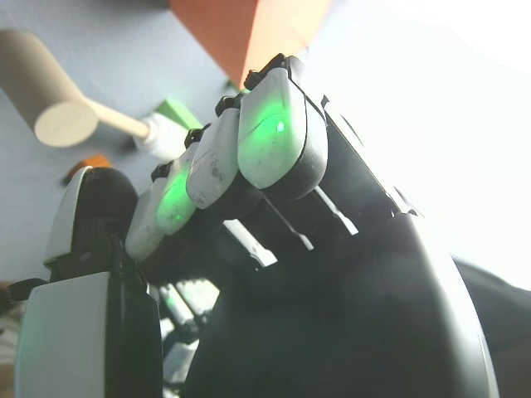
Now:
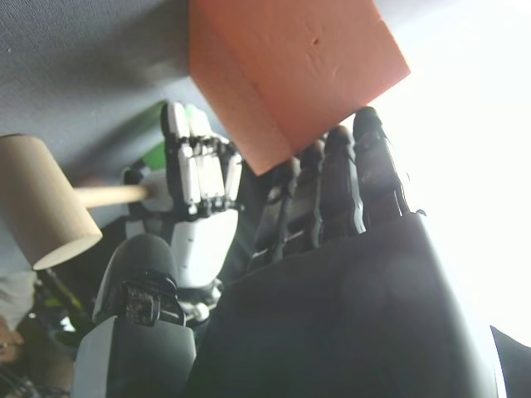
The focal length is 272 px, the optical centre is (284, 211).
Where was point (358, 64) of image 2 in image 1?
out of view
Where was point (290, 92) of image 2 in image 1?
out of view
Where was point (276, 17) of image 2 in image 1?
out of view
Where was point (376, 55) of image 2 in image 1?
out of view
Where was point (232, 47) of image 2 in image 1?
out of view
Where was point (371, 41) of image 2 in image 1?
out of view
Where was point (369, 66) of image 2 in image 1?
out of view
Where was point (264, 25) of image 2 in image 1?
out of view
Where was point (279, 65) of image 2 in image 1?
out of view
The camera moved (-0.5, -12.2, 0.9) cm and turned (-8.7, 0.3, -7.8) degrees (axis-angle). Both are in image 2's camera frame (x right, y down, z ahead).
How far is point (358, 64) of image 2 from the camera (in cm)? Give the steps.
Same point in image 1: out of view, so can't triangulate
Depth ~ 16.9 cm
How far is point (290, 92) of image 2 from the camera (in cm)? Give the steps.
Same point in image 1: out of view, so can't triangulate
Depth ~ 15.8 cm
